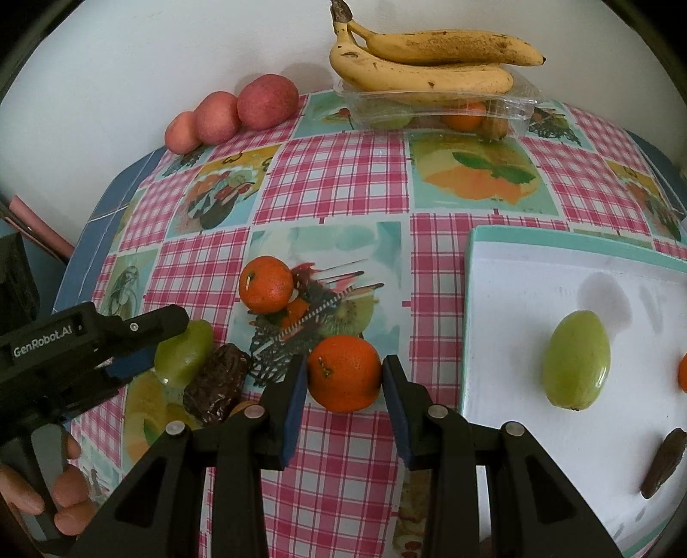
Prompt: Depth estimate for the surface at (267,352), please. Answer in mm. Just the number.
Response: 160

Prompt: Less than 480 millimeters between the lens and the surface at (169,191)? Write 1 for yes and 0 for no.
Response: 1

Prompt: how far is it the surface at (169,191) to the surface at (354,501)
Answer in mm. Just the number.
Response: 378

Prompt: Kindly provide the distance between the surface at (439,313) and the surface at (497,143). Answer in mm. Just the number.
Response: 176

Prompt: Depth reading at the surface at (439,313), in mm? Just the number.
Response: 144

